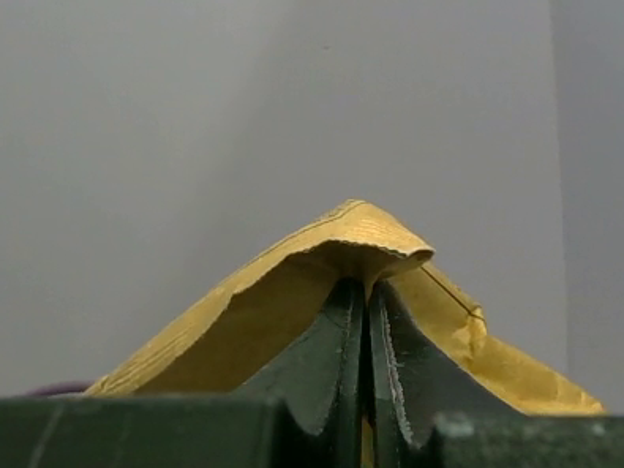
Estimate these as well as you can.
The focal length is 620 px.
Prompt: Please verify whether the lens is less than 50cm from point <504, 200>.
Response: no

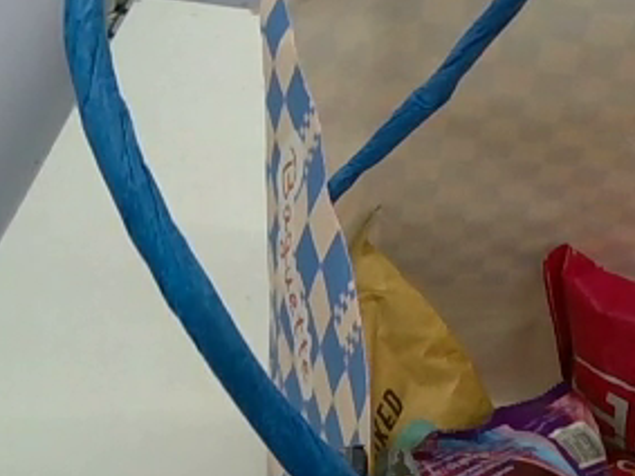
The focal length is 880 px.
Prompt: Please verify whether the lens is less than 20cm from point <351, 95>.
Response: no

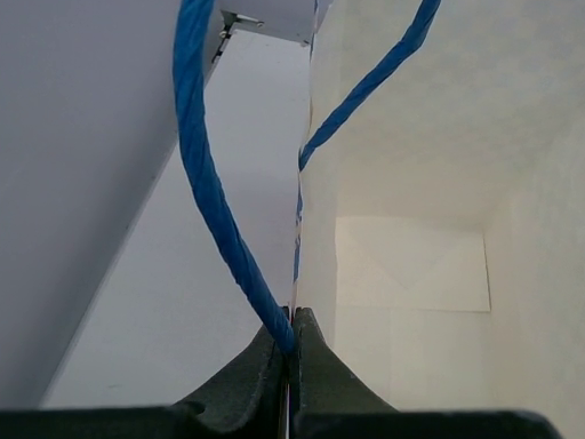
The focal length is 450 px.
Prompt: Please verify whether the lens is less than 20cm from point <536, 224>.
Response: no

